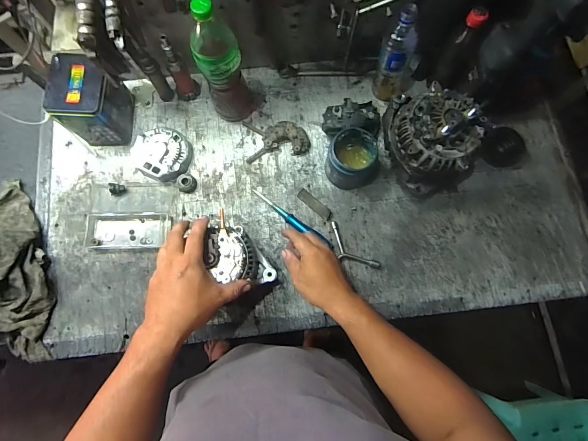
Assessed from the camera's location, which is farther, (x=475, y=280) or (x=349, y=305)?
(x=475, y=280)

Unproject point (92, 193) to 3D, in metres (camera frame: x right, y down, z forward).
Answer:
(-0.425, -0.058, 0.702)

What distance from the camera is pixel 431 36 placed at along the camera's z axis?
68.1 cm

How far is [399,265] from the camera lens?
26.38 inches

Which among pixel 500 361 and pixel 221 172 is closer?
pixel 221 172

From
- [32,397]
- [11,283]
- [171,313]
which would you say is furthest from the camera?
[32,397]

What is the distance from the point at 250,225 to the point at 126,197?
0.881 feet

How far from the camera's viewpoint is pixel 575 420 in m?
1.03

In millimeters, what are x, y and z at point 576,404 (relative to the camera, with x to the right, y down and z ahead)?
(895, 582, 1052)

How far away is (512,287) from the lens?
66.7 cm

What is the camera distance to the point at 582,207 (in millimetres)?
706

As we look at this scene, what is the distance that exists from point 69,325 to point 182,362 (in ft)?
2.92

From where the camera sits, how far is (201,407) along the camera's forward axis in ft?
1.16

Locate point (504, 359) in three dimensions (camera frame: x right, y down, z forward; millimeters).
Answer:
(986, 653, 1558)

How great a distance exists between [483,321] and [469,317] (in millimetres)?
59

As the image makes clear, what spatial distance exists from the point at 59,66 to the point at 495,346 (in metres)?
1.91

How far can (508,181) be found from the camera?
72.5 centimetres

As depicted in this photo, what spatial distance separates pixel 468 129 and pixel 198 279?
0.50m

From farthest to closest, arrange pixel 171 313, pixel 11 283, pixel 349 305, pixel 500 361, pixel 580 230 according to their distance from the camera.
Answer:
pixel 500 361, pixel 580 230, pixel 11 283, pixel 349 305, pixel 171 313

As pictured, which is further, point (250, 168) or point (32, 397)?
point (32, 397)

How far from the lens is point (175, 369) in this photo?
1419mm

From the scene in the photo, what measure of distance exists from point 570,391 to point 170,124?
1794 millimetres

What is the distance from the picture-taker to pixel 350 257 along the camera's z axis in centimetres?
67.3
